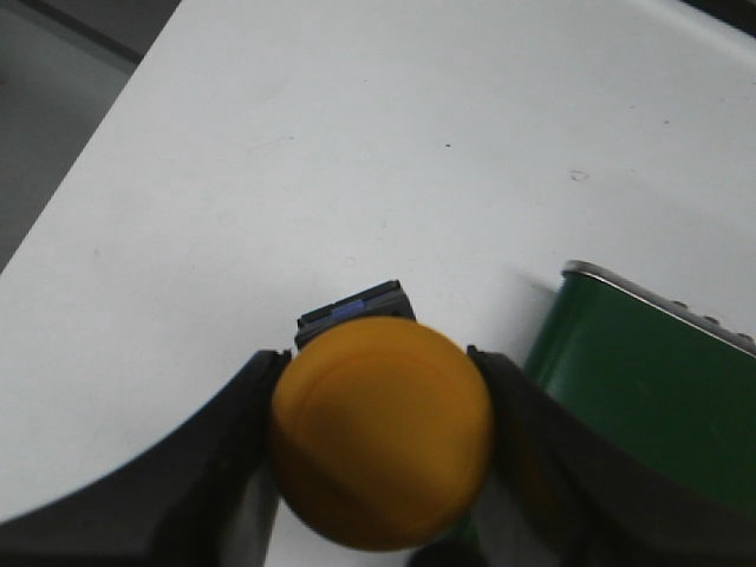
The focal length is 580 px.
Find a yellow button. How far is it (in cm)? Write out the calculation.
Position in the image: (382, 416)
Endpoints: (271, 433), (491, 433)
Span in pixels = 491 - 271 = 220 px
True span: about 3.9 cm
Depth = focal length * true span / span in pixels = 580 * 3.9 / 220 = 10.3 cm
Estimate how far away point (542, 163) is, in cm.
30.7
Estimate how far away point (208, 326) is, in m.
0.291
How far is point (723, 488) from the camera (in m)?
0.211
